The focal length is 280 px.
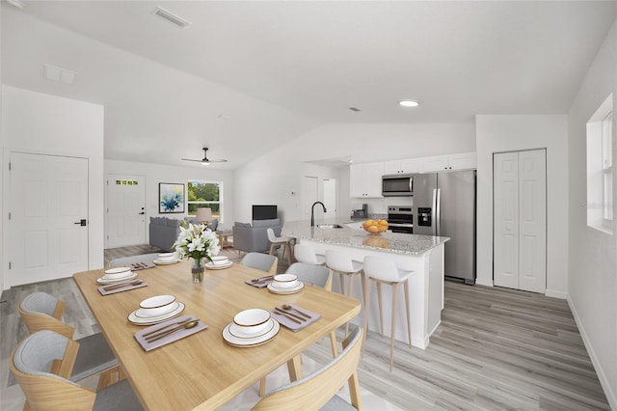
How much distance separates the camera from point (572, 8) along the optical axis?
63.1 inches

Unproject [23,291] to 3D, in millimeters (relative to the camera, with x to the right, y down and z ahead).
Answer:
(-4012, 1215, 3939)

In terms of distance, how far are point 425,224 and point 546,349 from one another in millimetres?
2503

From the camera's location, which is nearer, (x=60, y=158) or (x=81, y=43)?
(x=81, y=43)

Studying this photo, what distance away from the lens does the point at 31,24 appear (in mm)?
2961

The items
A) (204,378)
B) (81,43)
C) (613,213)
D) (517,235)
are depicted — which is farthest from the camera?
(517,235)

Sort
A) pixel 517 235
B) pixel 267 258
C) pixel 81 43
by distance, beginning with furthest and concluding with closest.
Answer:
pixel 517 235 > pixel 81 43 > pixel 267 258

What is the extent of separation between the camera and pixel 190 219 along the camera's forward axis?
8.48 m

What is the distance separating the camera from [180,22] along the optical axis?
2.44 m

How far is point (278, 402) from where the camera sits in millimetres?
786

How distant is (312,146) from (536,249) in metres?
5.13

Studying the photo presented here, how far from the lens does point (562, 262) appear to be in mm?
3709

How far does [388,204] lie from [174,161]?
6.36 metres

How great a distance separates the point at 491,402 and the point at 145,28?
422cm

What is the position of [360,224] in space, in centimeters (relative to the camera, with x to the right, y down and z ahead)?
(107, 39, 579)

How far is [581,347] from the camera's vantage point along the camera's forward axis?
8.20ft

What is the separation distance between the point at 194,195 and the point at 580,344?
957 cm

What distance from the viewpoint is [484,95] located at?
3180 millimetres

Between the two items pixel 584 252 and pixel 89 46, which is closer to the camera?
pixel 584 252

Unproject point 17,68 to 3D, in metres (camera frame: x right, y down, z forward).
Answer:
(-3.72, -1.74, 3.58)

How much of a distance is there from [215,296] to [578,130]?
3812mm

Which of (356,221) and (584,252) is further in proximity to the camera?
(356,221)

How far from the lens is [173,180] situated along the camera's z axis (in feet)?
29.2
